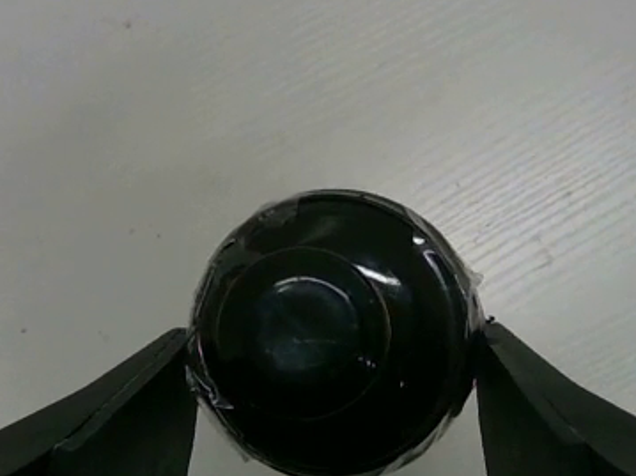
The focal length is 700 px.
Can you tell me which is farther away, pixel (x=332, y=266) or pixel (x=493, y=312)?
pixel (x=493, y=312)
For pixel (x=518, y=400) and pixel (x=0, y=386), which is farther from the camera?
pixel (x=0, y=386)
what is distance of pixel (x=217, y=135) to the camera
26.2 cm
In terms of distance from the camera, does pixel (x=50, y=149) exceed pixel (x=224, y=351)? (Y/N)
Y
